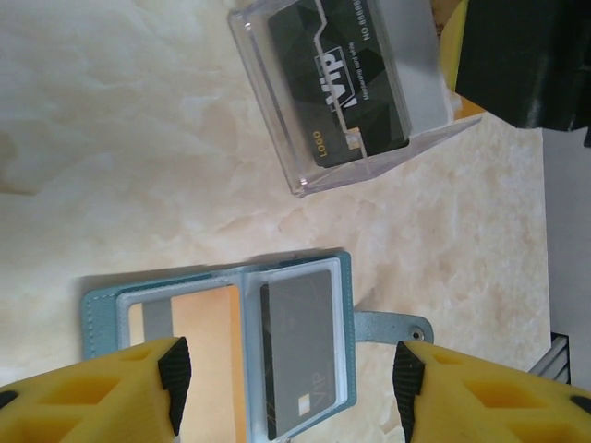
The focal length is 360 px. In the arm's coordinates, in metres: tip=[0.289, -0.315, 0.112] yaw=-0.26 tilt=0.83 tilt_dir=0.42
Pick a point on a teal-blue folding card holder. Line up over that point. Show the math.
Teal-blue folding card holder: at (222, 318)
Spot straight below the gripper: (164, 306)
Gap right in the picture: about 0.029 m
Gap up in the picture: about -0.010 m
Picture right, in the arm's axes = (cos(yaw), sin(yaw)) = (cos(-0.26), sin(-0.26)) = (0.966, -0.257)
Picture up, in the arm's axes = (-sin(yaw), cos(yaw)) = (0.257, 0.966)
Move = gap right * picture right + gap up * picture up = 0.029 * (0.966, -0.257) + (-0.010) * (0.257, 0.966) = (0.025, -0.017) m
New position = tip + move = (0.289, -0.315) + (0.025, -0.017) = (0.314, -0.332) m
Length of the move = sqrt(0.025^2 + (-0.017)^2) = 0.030 m
Lined up already (within 0.02 m)? 0.030 >= 0.02, so no
